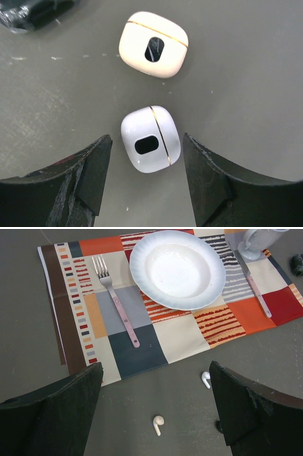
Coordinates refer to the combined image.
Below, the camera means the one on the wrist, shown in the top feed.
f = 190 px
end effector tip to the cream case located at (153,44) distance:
7.4 cm
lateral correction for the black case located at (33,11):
left
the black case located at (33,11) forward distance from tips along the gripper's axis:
5.5 cm
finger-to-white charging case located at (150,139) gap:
0.5 cm
